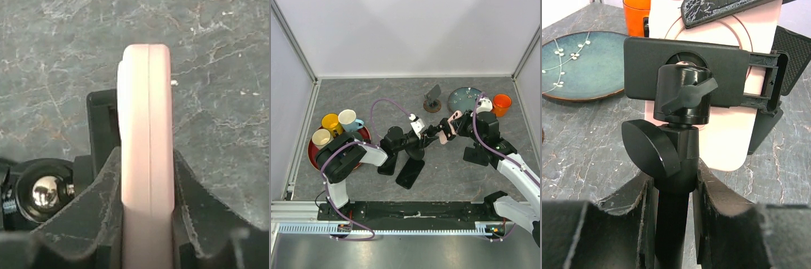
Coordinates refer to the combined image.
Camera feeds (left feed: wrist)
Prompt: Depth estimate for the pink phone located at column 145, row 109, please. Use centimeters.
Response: 10.2 cm

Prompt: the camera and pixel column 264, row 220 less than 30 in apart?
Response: yes

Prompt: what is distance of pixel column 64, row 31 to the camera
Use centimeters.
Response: 44.5 cm

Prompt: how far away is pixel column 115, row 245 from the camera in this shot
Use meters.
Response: 0.078 m

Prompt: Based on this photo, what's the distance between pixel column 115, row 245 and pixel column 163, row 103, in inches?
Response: 1.5 in

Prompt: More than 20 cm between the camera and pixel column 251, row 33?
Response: yes

